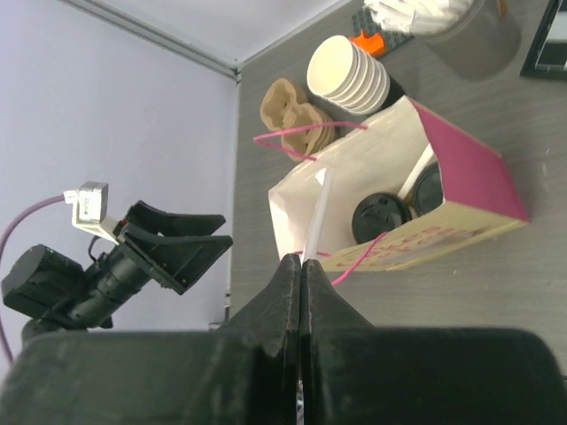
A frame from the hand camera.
distance the spot at pixel 230,262 and the spot at pixel 374,184
Measure in centimeters. Digits only.

57.6

How far from the camera would you say the spot at pixel 230,262 is? Measure in centimeters. Digits only.

101.2

Check whether the spot at pixel 374,184 lies at a greater depth than the spot at pixel 500,382.

Yes

Let me check the distance from the spot at pixel 500,382 to the spot at pixel 414,135. Measure in centimeters. Digits only.

42.0

